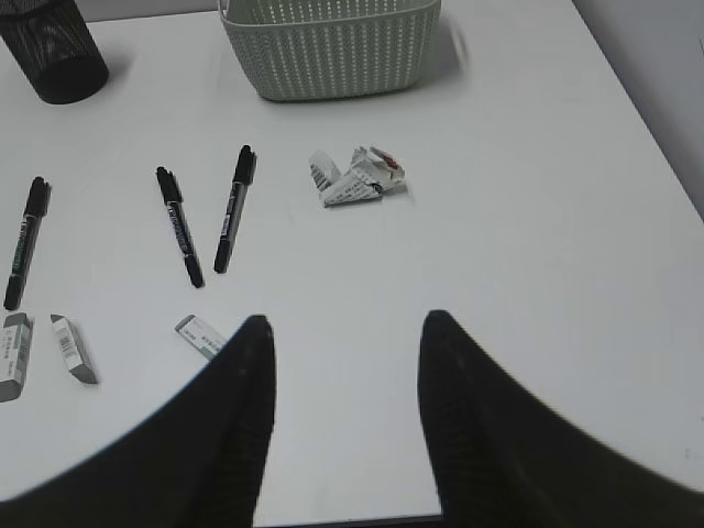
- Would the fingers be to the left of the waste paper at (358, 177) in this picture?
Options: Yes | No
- Yes
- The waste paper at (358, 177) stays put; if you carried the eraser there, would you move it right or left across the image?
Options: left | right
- right
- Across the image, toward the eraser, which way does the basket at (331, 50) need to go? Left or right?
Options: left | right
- left
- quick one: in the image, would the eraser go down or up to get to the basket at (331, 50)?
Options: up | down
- up
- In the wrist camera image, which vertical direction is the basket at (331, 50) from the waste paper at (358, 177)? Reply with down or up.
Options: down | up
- up
